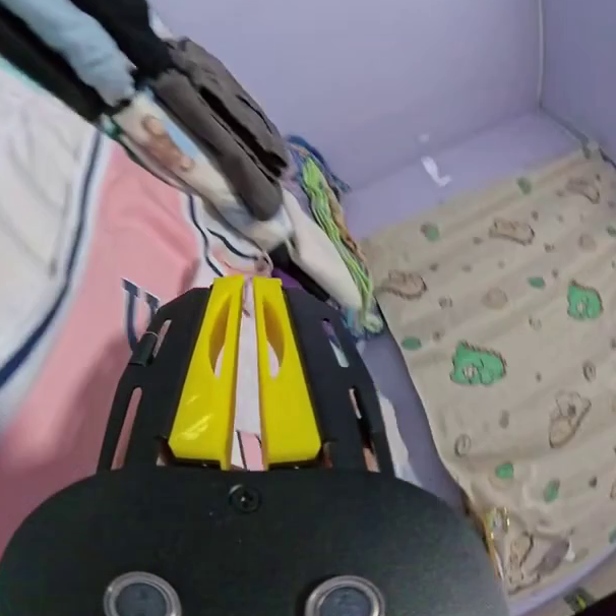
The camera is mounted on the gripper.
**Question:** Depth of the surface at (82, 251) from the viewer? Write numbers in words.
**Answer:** One hundred fifty-nine millimetres

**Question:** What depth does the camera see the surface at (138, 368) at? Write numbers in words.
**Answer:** Seventy-four millimetres

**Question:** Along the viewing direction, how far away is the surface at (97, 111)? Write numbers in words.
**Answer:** Two hundred ten millimetres

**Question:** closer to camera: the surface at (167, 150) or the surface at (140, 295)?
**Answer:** The surface at (140, 295)

